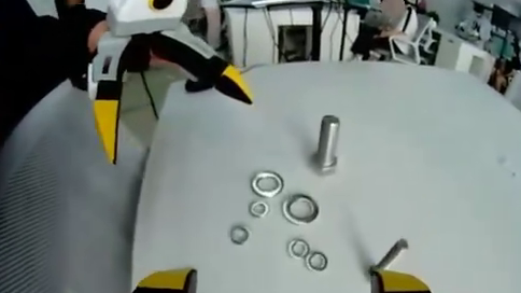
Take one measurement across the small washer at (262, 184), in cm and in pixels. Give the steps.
True size ~ 3.5 cm
Endpoints: (251, 184), (283, 184)
Size in the image = 283 - 251 = 32 px
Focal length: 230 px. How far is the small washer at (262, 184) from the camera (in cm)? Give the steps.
Distance = focal length * true size / size in the image = 230 * 3.5 / 32 = 25.2 cm
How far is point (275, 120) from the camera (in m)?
0.340
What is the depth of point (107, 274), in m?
0.164
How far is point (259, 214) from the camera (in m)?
0.221
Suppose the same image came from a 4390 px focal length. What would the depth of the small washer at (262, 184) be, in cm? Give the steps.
Distance = focal length * true size / size in the image = 4390 * 3.5 / 32 = 480.2 cm
